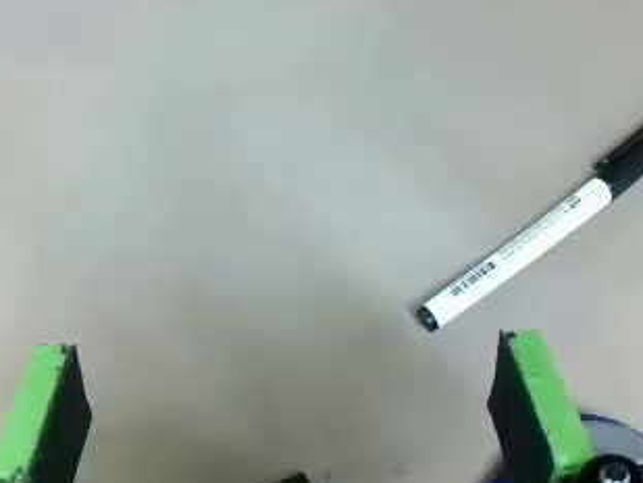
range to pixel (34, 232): 24 centimetres
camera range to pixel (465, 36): 27 centimetres
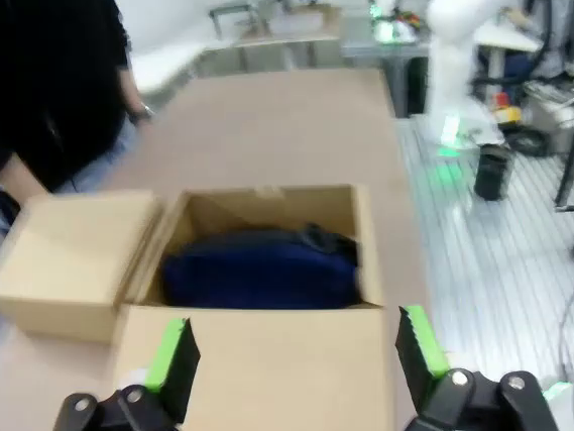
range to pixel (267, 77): 102 centimetres
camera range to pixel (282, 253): 36 centimetres
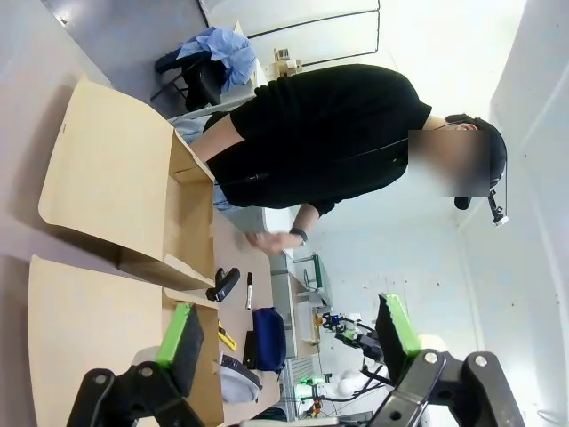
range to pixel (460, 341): 317 centimetres
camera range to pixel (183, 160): 60 centimetres
